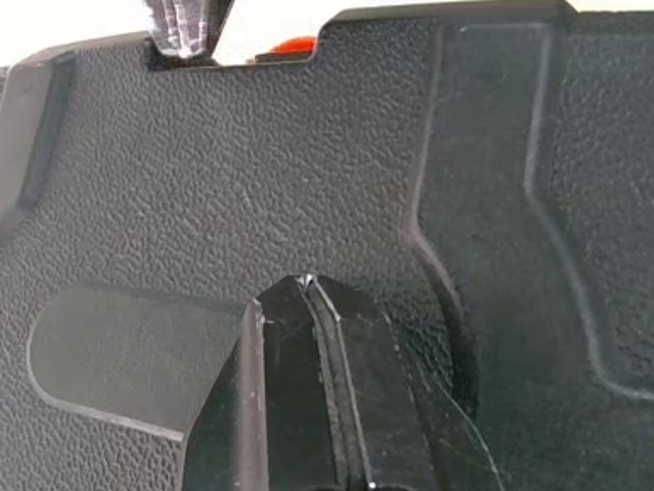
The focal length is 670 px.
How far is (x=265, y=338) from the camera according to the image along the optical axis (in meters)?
0.076

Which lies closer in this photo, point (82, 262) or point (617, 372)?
point (617, 372)

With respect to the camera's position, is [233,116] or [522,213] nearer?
[522,213]

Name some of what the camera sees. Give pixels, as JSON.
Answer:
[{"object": "latch", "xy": [294, 48]}]

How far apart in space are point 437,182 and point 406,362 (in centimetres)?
3.6

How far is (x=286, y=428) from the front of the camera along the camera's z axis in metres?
0.063

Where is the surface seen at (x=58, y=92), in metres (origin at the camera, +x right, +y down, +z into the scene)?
(-0.058, -0.033, 0.142)

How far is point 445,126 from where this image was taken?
0.348 feet

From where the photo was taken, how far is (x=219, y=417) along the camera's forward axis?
67mm

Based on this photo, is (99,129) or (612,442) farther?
(99,129)

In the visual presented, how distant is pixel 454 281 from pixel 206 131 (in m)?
0.053

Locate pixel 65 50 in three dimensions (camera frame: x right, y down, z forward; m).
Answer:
(-0.059, -0.044, 0.147)

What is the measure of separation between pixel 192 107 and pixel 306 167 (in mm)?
28

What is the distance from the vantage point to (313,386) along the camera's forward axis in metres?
0.069

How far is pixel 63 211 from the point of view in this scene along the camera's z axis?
0.425ft

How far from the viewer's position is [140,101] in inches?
5.17

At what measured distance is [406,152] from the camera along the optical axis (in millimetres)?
107

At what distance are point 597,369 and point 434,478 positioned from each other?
3.8 centimetres
